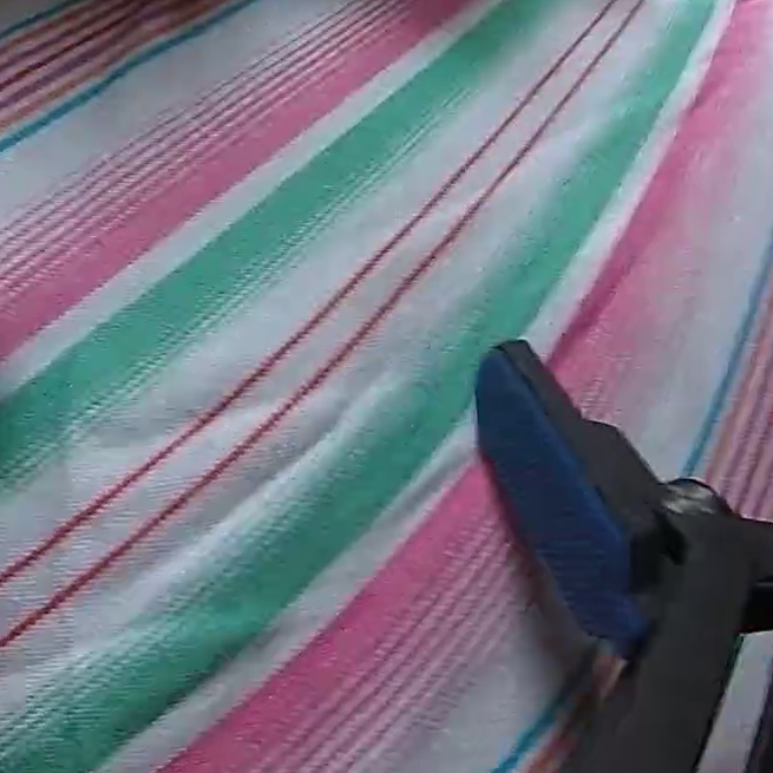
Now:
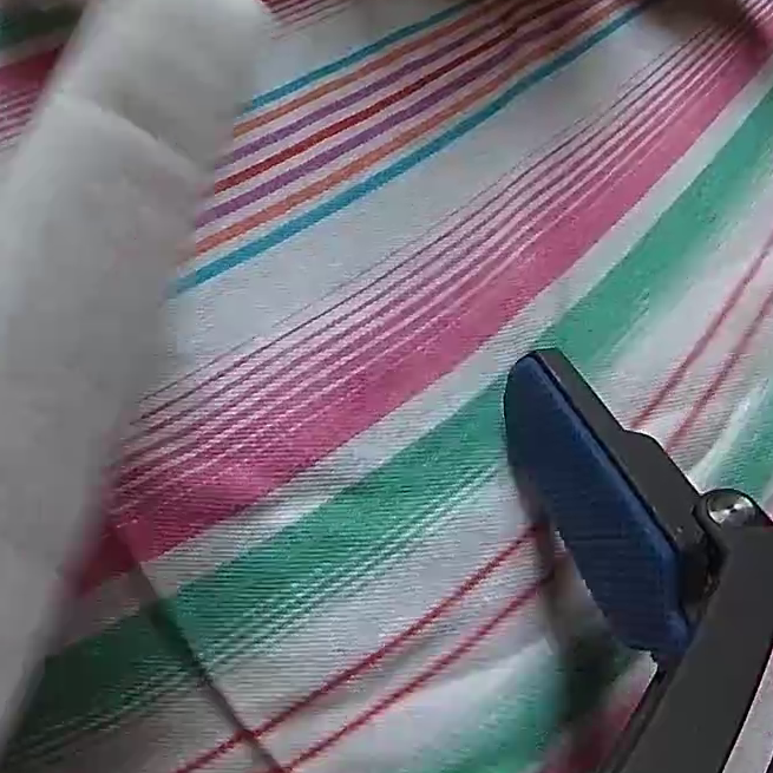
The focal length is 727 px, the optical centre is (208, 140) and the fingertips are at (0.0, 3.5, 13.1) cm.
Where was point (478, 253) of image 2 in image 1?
[40, 244]
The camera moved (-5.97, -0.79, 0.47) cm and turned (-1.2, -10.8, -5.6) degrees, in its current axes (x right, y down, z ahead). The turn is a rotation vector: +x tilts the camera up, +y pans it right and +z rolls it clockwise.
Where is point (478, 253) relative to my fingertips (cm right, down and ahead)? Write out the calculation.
Same point in image 1: (40, 244)
Lens distortion: noticeable, but triangulation still works here
With the camera's turn undone = (40, 244) rotated by (1.2, 10.8, 5.6) degrees = (172, 216)
Disparity in x = 172 - 478 = -306 px
Pixels from centre = 172 - 208 = -36 px
Depth = (focal length * move right - pixels from centre * move ahead) / disparity = (727 * (-5.97) - (-36) * 0.47) / (-306) = (-4340.19 - (-16.92)) / (-306) = -4323.27 / (-306) = 14.1 cm
Right of the camera: about 5.5 cm
Down from the camera: about 2.3 cm
From the fingertips = (right, down, depth) - fingertips = (5.5, 2.3, 14.1) - (0.0, 3.5, 13.1) = (5.5, -1.2, 1.0) cm
Between the fingers? no
